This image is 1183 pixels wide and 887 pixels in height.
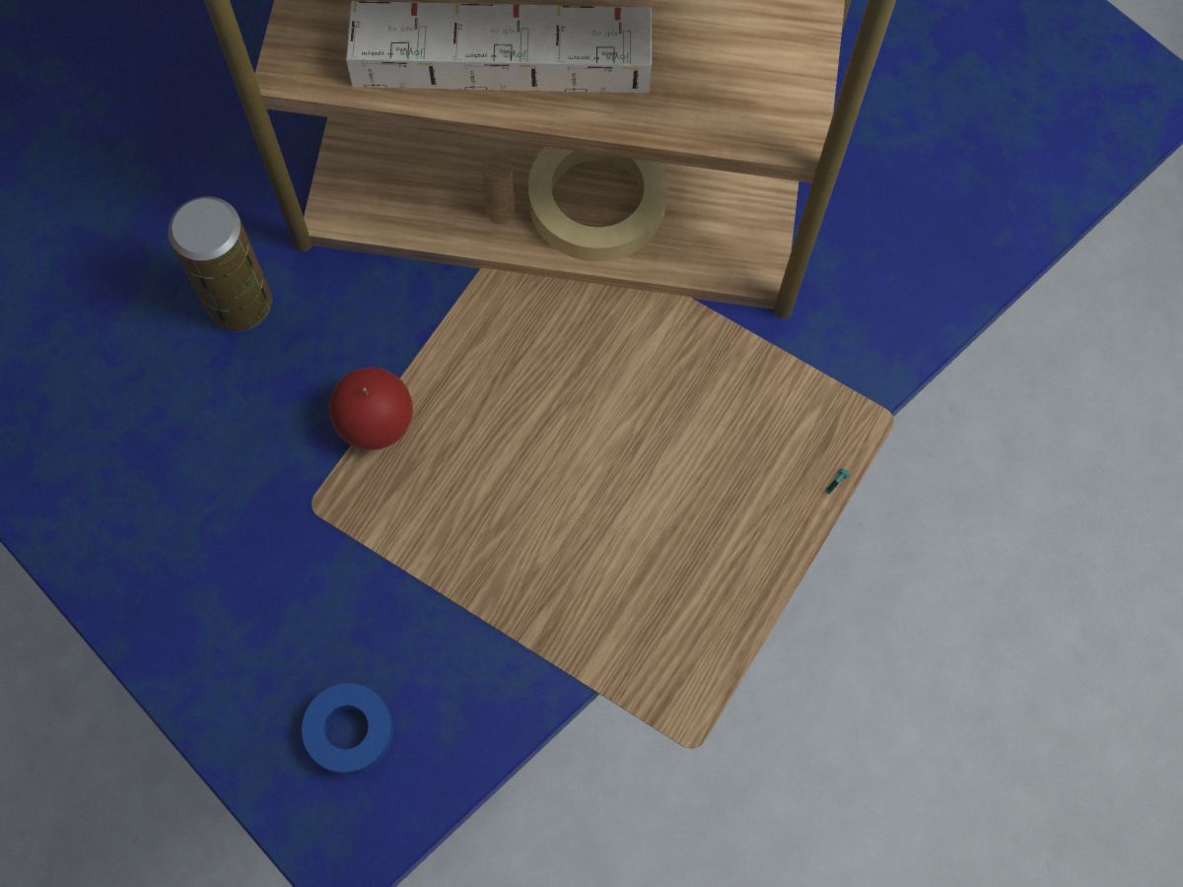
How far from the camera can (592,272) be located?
121.8cm

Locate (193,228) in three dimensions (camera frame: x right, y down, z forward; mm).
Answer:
(-292, -158, 1095)

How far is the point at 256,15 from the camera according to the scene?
1318 mm

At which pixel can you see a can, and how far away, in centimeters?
(220, 262), 110.0 centimeters

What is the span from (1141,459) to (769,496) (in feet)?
3.12

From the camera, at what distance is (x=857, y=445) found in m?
1.19

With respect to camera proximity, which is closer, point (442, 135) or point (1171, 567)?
point (442, 135)

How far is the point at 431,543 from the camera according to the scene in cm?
115.2

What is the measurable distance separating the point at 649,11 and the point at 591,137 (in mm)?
94

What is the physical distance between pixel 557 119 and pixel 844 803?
1042mm

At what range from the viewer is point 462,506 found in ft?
3.82

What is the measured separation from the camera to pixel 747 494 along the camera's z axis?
117.0 cm

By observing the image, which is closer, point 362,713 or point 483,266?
point 362,713

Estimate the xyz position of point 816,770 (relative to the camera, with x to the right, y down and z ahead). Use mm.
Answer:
(270, 392, 1788)

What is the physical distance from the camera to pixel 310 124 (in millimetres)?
1281

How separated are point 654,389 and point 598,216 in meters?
0.16

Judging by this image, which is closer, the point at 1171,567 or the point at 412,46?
the point at 412,46

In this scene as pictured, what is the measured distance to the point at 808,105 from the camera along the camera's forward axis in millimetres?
1036
